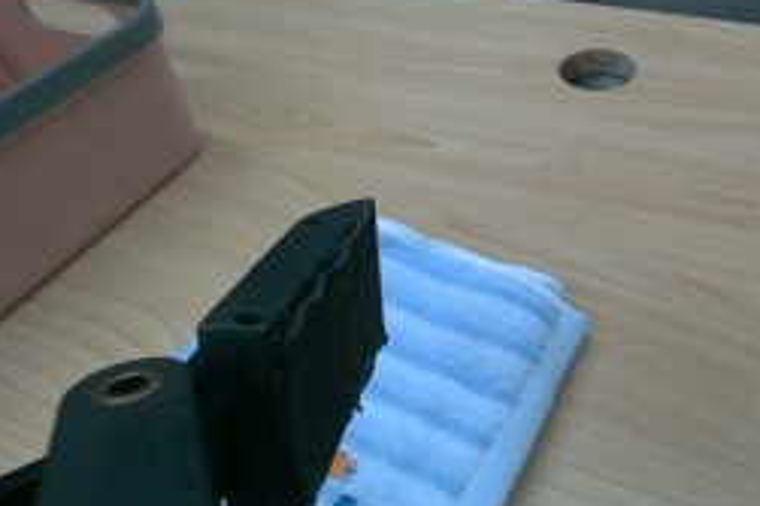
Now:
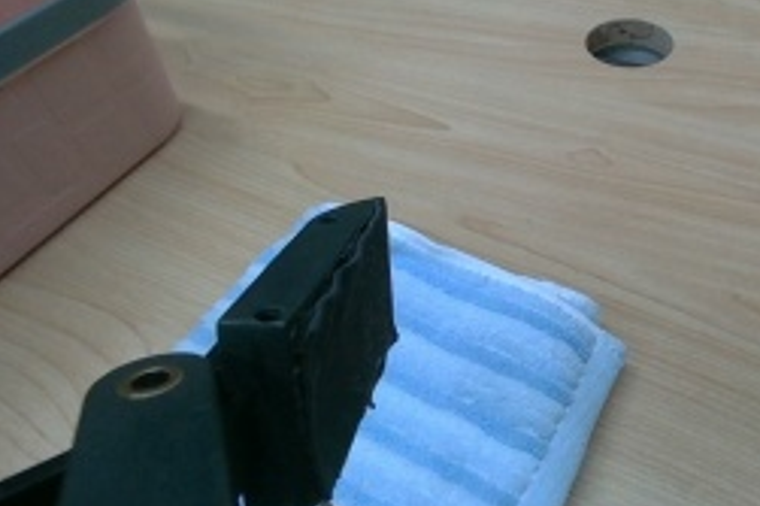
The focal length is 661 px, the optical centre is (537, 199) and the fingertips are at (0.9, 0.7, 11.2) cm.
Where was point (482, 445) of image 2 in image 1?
[463, 397]
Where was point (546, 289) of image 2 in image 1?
[519, 271]
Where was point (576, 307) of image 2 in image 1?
[545, 286]
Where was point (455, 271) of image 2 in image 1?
[441, 259]
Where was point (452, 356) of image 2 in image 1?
[438, 327]
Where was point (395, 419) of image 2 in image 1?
[390, 379]
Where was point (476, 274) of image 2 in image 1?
[459, 261]
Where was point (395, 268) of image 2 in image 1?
[387, 262]
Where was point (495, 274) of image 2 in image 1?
[475, 260]
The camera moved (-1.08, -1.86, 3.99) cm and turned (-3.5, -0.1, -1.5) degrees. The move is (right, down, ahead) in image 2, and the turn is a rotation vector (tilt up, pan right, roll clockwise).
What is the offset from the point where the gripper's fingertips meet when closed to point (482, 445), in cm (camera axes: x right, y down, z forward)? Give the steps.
Same point in image 1: (463, 397)
Lens distortion: small
Corrected for the turn = (463, 397) rotated by (3.5, 0.1, 1.5) degrees = (461, 352)
Shift in y = 352 − 445 = -93 px
Pixels from centre = 352 − 199 = 153 px
Depth = (focal length × move down − pixels from centre × move ahead) / shift = (661 × (-1.86) − 153 × 3.99) / (-93) = (-1229.46 − 610.47) / (-93) = -1839.93 / (-93) = 19.8 cm
Right of the camera = (x − centre x) × depth / focal length = (482 − 537) × 19.8 / 661 = -1.6 cm
Down from the camera = (y − centre y) × depth / focal length = (445 − 199) × 19.8 / 661 = 7.4 cm
From the fingertips = (right, down, depth) − fingertips = (-1.6, 7.4, 19.8) − (0.9, 0.7, 11.2) = (-2.5, 6.7, 8.6) cm
Between the fingers? no
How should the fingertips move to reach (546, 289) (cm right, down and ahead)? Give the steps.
Same point in image 1: (519, 271)
Lens distortion: small
Corrected for the turn = (519, 271) rotated by (3.5, 0.1, 1.5) degrees = (519, 230)
Shift in y = 230 − 289 = -59 px
Pixels from centre = 230 − 199 = 31 px
Depth = (focal length × move down − pixels from centre × move ahead) / shift = (661 × (-1.86) − 31 × 3.99) / (-59) = (-1229.46 − 123.69) / (-59) = -1353.15 / (-59) = 22.9 cm
Right of the camera = (x − centre x) × depth / focal length = (546 − 537) × 22.9 / 661 = 0.3 cm
Down from the camera = (y − centre y) × depth / focal length = (289 − 199) × 22.9 / 661 = 3.1 cm
From the fingertips = (right, down, depth) − fingertips = (0.3, 3.1, 22.9) − (0.9, 0.7, 11.2) = (-0.6, 2.4, 11.7) cm
Between the fingers? no
